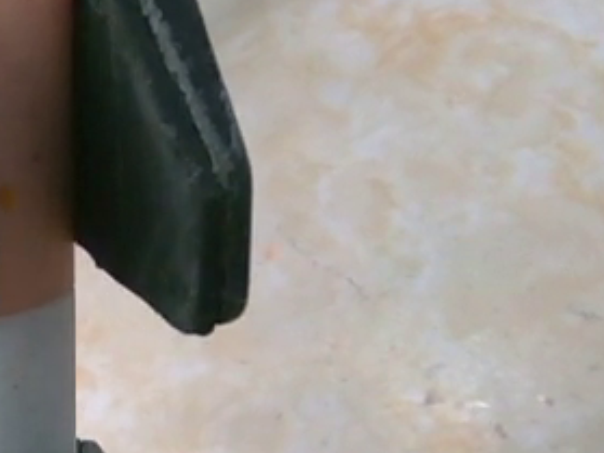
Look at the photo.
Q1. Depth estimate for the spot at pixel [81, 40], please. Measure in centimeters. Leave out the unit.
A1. 7.4

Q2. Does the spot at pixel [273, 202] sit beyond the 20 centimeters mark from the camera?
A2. Yes.

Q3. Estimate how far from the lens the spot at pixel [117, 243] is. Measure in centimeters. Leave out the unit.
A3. 7.3

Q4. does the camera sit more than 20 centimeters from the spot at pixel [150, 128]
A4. No.

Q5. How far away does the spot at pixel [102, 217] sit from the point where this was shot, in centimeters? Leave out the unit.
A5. 7.4

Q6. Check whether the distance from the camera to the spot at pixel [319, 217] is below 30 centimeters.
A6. No.

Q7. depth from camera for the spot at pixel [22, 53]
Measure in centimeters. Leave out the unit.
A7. 7.4

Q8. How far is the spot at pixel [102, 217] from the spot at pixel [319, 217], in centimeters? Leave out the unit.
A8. 33.8

